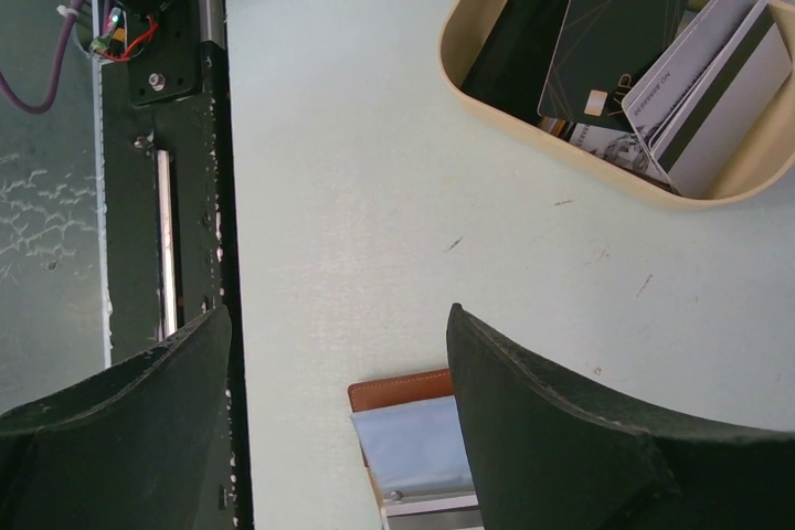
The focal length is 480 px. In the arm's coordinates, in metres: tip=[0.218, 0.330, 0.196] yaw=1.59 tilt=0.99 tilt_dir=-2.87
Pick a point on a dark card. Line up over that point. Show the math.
Dark card: pixel (618, 32)
Where the gripper would land: (432, 304)
Offset right in the image: about 0.109 m
Offset up in the image: about 0.150 m
Image right, in the arm's axes = (cos(yaw), sin(yaw)) = (cos(1.59), sin(1.59)) = (-0.019, 1.000)
Image up, in the arm's axes = (-sin(yaw), cos(yaw)) = (-1.000, -0.019)
Move = offset right * image right + offset up * image up = 0.109 * (-0.019, 1.000) + 0.150 * (-1.000, -0.019) = (-0.152, 0.106) m
Goal = tip + move = (0.218, 0.330) + (-0.152, 0.106) = (0.066, 0.436) m
Distance to move = sqrt((-0.152)^2 + 0.106^2) = 0.185 m
Lined up before the move (within 0.02 m)? 0.185 >= 0.02, so no
